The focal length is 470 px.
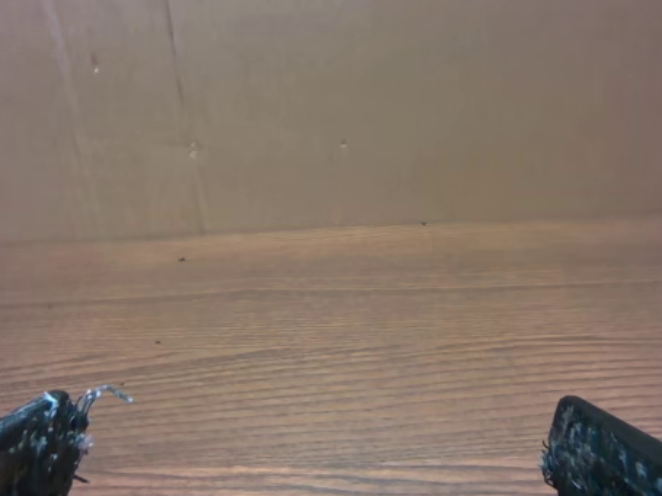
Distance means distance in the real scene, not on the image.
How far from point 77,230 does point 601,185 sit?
2.320 ft

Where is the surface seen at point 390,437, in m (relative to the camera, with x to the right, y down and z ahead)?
(0.040, 0.127, 0.319)

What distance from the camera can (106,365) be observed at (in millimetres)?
400

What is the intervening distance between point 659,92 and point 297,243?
0.47m

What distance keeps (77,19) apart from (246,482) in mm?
532

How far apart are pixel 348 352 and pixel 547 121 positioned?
1.293ft

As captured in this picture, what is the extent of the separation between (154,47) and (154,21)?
28 millimetres

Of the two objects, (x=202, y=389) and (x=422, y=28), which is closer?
(x=202, y=389)

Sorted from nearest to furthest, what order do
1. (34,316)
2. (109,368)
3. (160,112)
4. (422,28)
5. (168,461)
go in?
(168,461)
(109,368)
(34,316)
(422,28)
(160,112)

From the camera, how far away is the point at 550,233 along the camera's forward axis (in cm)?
59.1

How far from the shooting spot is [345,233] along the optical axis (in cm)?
62.4

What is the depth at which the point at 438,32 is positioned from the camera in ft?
1.77

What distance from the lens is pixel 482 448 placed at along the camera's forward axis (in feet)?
1.01

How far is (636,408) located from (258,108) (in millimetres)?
482

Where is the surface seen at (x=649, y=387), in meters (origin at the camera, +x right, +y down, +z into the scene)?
(0.234, 0.102, 0.347)

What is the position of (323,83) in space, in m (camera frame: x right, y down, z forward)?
(-0.009, -0.197, 0.564)

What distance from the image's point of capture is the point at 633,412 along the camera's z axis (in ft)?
1.07

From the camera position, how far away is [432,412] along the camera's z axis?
1.106ft

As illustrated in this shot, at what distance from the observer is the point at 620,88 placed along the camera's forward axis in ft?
1.85

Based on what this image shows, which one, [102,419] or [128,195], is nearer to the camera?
[102,419]

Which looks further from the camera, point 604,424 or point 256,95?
point 256,95

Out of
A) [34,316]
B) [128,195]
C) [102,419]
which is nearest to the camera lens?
[102,419]

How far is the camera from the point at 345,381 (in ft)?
1.21
